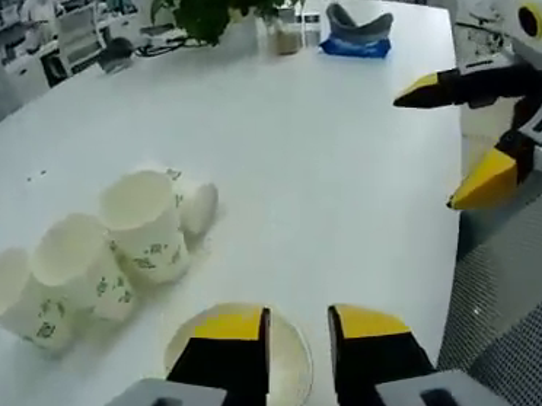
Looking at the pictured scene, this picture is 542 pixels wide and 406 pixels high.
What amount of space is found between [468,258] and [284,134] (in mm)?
299

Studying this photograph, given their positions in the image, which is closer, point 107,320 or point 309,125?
point 107,320

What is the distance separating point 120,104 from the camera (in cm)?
61.8

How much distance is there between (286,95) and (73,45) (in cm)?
268.3

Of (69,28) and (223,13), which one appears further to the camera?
(69,28)

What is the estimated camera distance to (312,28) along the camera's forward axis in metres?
0.730

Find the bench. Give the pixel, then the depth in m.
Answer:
(303, 134), 0.437 m

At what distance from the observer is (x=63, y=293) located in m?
0.183

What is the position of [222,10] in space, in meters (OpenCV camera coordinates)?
(-0.127, -0.457, 0.633)

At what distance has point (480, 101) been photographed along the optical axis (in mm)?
219

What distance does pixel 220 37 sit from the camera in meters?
0.708

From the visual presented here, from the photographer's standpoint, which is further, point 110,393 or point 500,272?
point 500,272

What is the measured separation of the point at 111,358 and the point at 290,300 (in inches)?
6.69

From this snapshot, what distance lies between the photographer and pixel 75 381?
199 mm

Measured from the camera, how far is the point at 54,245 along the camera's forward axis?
0.691 ft

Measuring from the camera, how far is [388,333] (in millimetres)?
84

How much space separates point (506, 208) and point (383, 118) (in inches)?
10.15

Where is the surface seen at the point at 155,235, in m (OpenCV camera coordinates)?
(-0.090, 0.026, 0.227)
